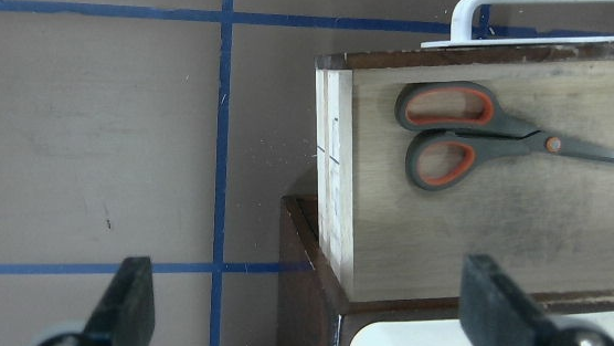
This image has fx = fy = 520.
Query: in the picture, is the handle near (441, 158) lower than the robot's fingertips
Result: Nope.
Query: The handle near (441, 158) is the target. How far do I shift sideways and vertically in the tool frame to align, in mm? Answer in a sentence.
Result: Move 107 mm to the right and 21 mm down.
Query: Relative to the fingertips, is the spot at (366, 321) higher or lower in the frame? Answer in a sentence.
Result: The spot at (366, 321) is lower in the frame.
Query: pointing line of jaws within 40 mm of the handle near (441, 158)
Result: nope
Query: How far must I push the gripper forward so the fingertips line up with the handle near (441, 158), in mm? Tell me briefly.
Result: 214 mm ahead.
